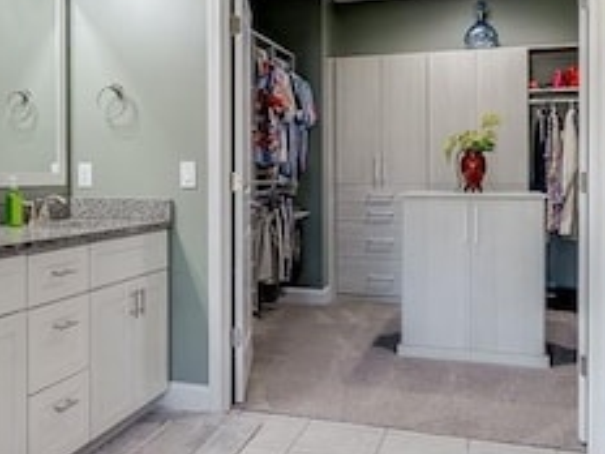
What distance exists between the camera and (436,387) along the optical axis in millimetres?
3652

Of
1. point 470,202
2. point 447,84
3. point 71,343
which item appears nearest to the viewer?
point 71,343

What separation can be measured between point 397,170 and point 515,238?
1969 mm

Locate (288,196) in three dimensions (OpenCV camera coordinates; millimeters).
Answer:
(-156, -273, 5809)

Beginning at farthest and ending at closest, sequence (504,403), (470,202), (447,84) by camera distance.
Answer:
1. (447,84)
2. (470,202)
3. (504,403)

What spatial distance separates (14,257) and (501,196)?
9.41ft

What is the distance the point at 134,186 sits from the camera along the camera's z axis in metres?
3.20

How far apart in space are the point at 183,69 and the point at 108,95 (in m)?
0.41

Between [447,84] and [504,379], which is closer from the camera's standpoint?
[504,379]

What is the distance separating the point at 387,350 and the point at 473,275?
707mm

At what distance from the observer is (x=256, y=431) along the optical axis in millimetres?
2978

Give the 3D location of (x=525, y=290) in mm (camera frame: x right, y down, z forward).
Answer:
(1230, 344, 4076)

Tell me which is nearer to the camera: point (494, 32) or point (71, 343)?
point (71, 343)

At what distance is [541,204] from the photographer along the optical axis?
403cm

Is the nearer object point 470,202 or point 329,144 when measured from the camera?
point 470,202

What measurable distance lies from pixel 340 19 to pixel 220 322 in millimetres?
3888

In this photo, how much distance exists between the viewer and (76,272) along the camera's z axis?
96.1 inches

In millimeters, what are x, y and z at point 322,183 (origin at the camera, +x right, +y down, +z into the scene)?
(133, -394, 5984)

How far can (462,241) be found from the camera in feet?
13.6

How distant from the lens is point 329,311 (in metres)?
5.51

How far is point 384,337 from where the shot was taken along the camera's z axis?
184 inches

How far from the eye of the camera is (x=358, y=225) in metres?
6.03

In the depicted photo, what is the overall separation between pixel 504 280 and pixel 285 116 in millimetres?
2072
